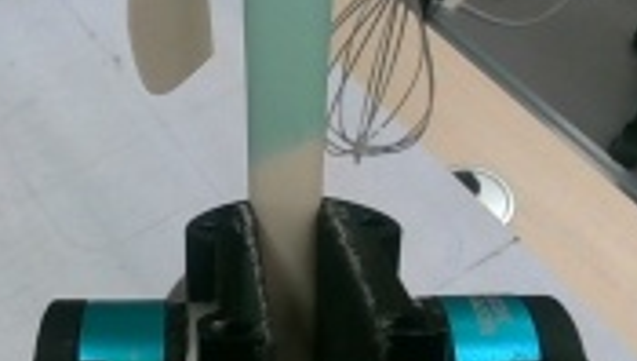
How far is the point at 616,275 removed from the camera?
504 millimetres

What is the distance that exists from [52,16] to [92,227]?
208 mm

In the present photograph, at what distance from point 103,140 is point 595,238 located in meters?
0.323

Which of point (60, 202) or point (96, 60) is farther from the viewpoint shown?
point (96, 60)

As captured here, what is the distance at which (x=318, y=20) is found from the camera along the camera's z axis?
0.314 feet

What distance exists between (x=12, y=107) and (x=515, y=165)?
34.9 cm

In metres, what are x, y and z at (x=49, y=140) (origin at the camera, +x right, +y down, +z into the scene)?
(-0.186, -0.028, 0.528)

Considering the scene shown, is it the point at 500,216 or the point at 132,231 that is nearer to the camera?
the point at 132,231

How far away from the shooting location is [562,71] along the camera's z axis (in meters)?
1.500

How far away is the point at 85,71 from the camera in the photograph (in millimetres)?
569

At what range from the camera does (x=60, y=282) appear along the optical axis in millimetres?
461

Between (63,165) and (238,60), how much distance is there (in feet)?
0.490

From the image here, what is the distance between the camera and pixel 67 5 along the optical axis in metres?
0.612

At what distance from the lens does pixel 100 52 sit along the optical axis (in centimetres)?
58.1

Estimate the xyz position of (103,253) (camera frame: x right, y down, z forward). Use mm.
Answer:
(-133, 45, 474)

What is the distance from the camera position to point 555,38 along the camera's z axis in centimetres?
155.0
